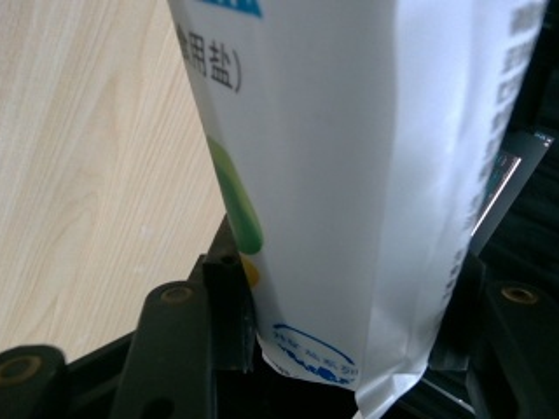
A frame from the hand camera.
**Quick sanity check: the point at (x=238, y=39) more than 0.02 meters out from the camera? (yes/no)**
Yes

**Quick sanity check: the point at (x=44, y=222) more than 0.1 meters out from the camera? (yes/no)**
Yes

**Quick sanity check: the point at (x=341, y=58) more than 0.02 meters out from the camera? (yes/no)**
Yes

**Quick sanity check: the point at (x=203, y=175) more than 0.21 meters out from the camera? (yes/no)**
Yes

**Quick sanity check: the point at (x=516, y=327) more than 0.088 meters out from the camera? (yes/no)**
No

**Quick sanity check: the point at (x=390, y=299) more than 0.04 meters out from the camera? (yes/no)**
Yes

